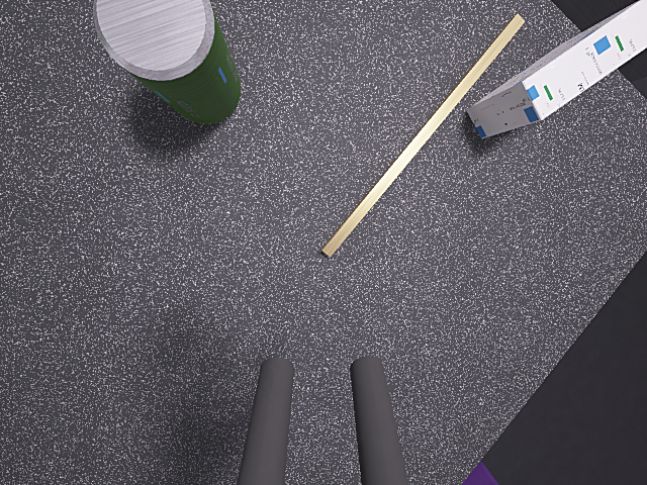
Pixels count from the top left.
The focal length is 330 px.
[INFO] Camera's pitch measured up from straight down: 10 deg
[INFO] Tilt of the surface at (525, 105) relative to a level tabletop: 90 deg
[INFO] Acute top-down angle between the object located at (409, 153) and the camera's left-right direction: 50 deg
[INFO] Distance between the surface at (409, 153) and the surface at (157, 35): 8.9 inches
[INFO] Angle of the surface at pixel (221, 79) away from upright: 0 deg
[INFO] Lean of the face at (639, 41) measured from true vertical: 90 deg
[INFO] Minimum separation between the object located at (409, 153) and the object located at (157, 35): 5.8 inches
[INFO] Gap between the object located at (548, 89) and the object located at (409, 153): 0.5 inches
